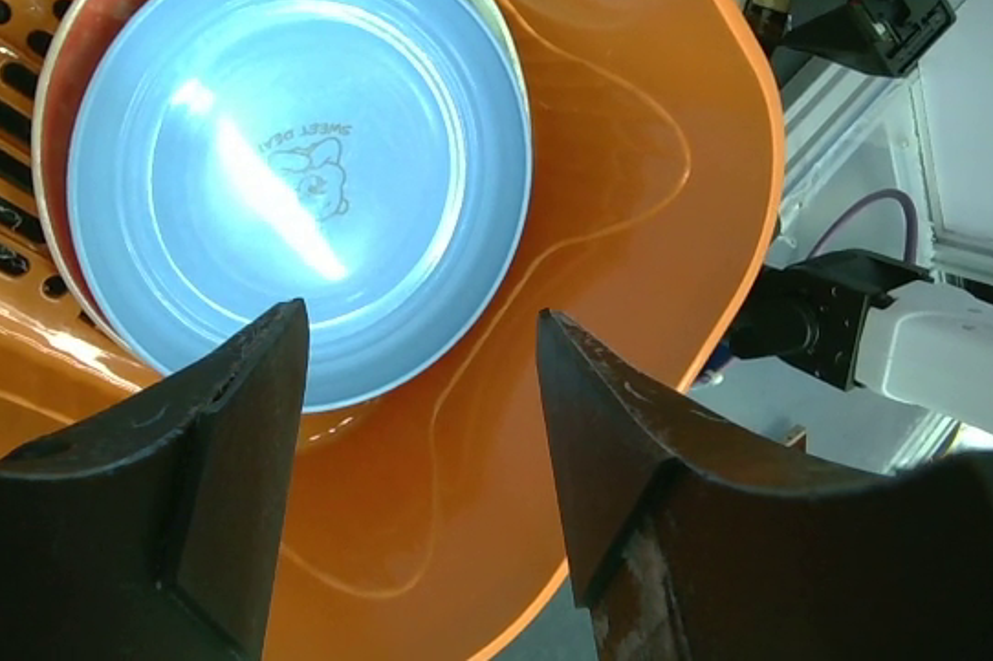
From the look of it, the blue plate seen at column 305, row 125 is 30.8cm from the camera.
Measured against the claw, the blue plate lies left.
